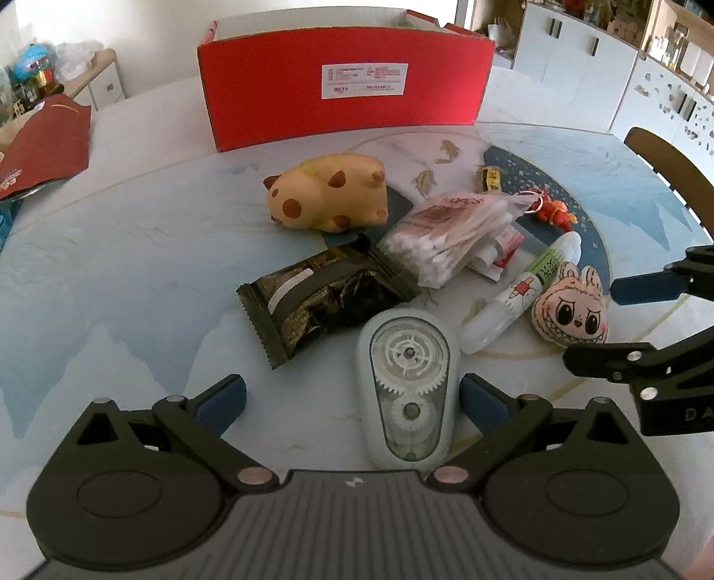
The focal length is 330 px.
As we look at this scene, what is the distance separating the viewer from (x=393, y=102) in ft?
0.91

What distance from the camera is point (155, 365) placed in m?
0.15

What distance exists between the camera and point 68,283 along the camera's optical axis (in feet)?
0.60

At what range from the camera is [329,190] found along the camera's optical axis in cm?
18.0

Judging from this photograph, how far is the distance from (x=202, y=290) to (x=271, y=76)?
0.18m

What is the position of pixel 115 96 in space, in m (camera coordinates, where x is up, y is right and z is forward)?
(0.621, -0.735, 0.693)

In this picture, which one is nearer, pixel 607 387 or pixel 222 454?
pixel 222 454

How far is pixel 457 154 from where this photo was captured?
0.28 m

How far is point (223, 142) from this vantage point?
10.34 inches

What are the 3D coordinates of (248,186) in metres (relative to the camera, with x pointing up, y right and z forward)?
(0.086, -0.081, 0.240)

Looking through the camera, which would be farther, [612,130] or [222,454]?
[612,130]

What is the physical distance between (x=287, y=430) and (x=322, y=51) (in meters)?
0.27

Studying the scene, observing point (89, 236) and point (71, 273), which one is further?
point (89, 236)

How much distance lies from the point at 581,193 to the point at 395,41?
22.8cm

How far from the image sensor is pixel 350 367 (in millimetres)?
162

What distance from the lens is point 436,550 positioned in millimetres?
40

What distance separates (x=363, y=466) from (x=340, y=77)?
0.28 metres

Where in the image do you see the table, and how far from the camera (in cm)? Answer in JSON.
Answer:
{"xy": [112, 268], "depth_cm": 19.2}

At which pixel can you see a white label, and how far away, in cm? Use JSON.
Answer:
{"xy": [364, 80], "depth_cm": 25.0}
